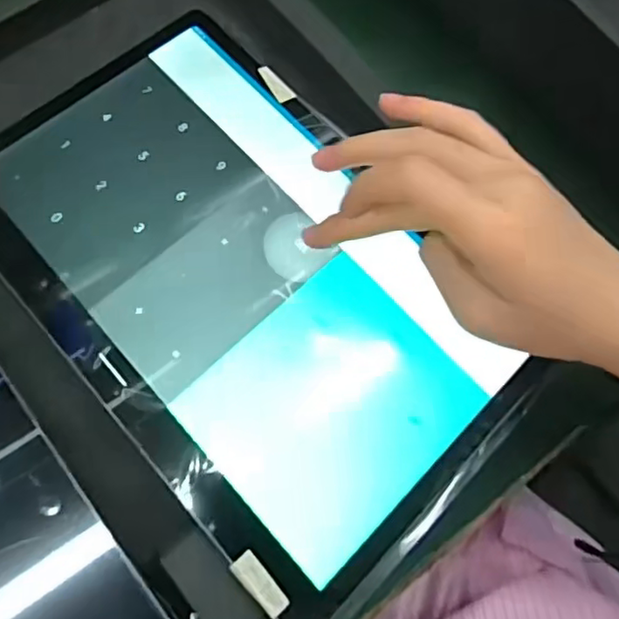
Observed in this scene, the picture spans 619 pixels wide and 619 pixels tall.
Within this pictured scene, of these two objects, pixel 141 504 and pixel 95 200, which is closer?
pixel 141 504

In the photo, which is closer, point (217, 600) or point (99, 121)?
point (217, 600)

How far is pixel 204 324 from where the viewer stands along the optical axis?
0.913 ft

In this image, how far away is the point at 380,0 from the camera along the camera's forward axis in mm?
376

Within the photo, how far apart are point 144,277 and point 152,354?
0.04m

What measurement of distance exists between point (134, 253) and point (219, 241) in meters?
0.04

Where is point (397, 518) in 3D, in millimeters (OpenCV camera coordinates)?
(35, 82, 271)

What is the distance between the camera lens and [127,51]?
1.012ft

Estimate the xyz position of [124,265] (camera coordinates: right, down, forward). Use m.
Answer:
(-0.084, -0.021, 0.278)

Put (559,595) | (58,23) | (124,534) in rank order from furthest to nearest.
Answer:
(559,595)
(58,23)
(124,534)

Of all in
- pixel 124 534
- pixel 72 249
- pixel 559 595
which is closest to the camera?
pixel 124 534

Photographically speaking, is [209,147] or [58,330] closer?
[58,330]

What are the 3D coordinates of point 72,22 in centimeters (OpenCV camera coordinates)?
(-12.9, -15.6, 31.3)

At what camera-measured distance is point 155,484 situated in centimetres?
25.8

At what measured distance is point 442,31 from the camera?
36.8cm

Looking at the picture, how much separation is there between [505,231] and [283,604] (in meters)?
0.16

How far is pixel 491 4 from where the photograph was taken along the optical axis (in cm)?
34.5

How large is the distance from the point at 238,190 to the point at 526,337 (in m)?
0.14

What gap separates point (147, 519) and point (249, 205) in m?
0.14

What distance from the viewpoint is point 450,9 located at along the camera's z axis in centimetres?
35.9

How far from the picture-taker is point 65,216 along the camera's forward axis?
0.919 ft

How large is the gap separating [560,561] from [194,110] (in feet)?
1.30

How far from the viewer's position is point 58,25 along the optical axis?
0.31m
